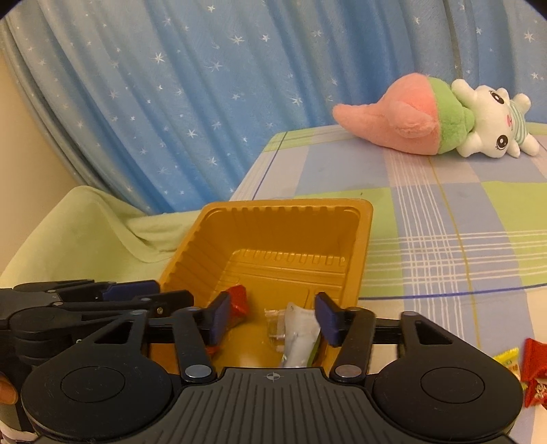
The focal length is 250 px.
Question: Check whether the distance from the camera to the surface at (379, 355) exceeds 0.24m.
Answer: No

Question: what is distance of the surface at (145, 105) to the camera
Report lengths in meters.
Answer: Roughly 0.724m from the viewpoint.

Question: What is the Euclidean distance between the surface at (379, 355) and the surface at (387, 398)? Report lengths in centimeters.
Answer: ~17.6cm

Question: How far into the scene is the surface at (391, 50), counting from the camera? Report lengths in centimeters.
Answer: Around 45.7cm.

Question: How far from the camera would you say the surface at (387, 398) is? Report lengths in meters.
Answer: 0.045m from the camera.

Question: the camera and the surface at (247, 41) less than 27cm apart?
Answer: No

